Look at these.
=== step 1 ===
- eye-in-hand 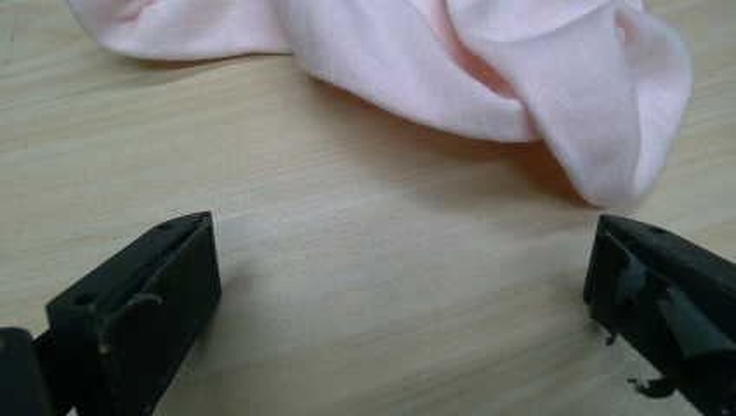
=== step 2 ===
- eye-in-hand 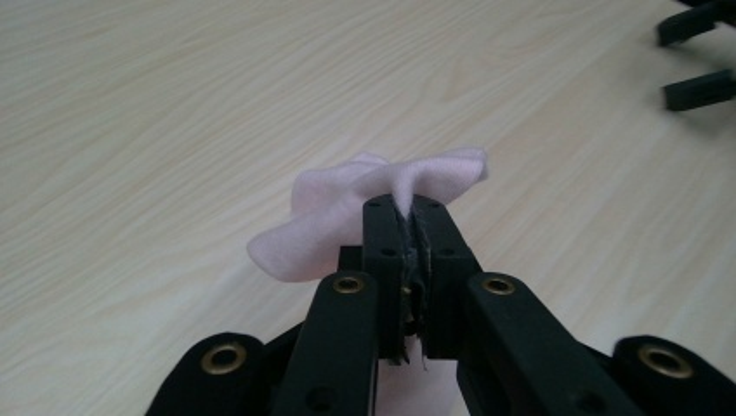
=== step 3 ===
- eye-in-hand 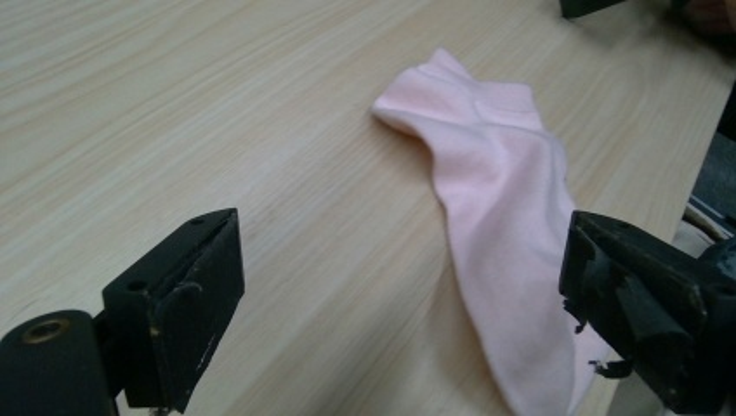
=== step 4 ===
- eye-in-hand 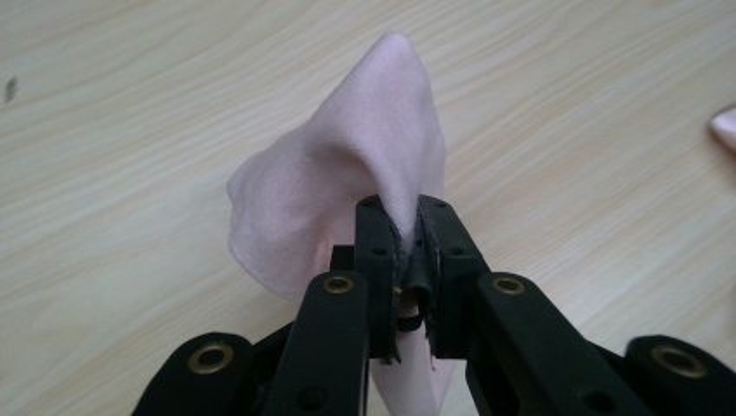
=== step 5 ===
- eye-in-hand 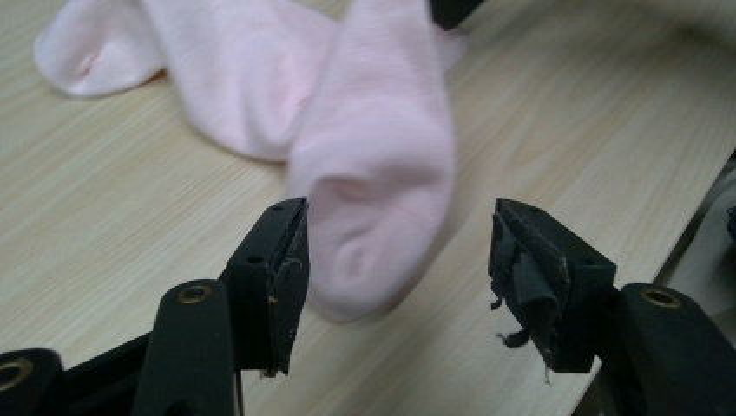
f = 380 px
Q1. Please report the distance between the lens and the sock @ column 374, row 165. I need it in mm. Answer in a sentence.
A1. The z-distance from the camera to the sock @ column 374, row 165 is 128 millimetres.

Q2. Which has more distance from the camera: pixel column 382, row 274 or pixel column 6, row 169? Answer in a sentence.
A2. When pixel column 6, row 169 and pixel column 382, row 274 are compared by camera distance, the farther is pixel column 6, row 169.

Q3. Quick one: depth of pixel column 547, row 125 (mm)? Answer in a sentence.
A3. Along the camera's viewing axis, pixel column 547, row 125 is 167 millimetres out.

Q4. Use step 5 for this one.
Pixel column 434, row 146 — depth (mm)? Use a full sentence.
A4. The distance from the camera to pixel column 434, row 146 comes out to 131 millimetres.

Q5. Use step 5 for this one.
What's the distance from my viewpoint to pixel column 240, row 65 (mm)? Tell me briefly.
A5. The depth of pixel column 240, row 65 is 170 millimetres.

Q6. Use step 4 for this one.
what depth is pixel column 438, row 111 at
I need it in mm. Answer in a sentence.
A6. Judging by eye, pixel column 438, row 111 is 227 millimetres from the camera.

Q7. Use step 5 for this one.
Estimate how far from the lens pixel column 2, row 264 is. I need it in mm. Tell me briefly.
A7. Pixel column 2, row 264 is at a depth of 142 millimetres.

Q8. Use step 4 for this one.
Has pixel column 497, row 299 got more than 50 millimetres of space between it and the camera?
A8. Yep

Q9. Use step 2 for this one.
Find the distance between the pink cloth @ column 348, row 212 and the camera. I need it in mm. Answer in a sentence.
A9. From the lens, the pink cloth @ column 348, row 212 is about 146 millimetres away.

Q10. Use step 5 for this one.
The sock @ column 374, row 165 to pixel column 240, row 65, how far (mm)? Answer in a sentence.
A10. The vector from the sock @ column 374, row 165 to pixel column 240, row 65 has a length of 89 millimetres.

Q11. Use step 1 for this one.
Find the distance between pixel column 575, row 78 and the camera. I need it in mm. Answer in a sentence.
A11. Pixel column 575, row 78 lies at roughly 91 millimetres from the camera.

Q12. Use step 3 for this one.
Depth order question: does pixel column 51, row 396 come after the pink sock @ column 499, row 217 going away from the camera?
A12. Nope

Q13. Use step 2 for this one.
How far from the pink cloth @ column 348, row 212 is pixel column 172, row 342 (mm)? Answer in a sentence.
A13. A straight line from pixel column 172, row 342 to the pink cloth @ column 348, row 212 would be 124 millimetres long.

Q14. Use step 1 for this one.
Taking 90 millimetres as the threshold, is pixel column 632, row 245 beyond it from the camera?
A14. Nope

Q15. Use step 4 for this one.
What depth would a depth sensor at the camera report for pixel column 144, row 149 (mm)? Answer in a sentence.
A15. Relative to the camera, pixel column 144, row 149 sits at a depth of 207 millimetres.

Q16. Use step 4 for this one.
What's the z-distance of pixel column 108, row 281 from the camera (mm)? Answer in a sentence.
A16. The picture puts pixel column 108, row 281 at a depth of 188 millimetres.

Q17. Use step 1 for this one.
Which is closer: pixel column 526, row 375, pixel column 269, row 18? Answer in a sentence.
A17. Of pixel column 526, row 375 and pixel column 269, row 18, the one in front from the camera's view is pixel column 526, row 375.

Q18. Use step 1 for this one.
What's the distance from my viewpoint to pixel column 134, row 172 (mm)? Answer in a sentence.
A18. Looking through the camera, pixel column 134, row 172 is about 114 millimetres away.

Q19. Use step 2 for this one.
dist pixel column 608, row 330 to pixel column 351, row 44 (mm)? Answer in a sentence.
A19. In the real scene, pixel column 608, row 330 and pixel column 351, row 44 are separated by 281 millimetres, point to point.

